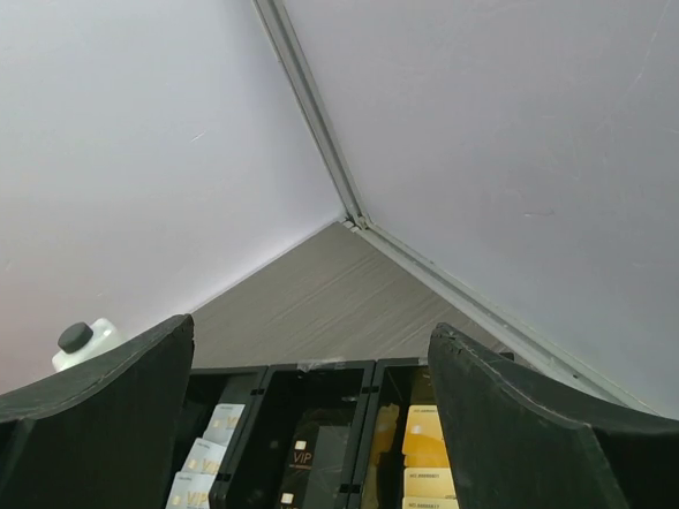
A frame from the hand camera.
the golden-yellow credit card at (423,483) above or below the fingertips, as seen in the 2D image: Below.
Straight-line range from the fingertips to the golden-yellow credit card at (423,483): 11.3 in.
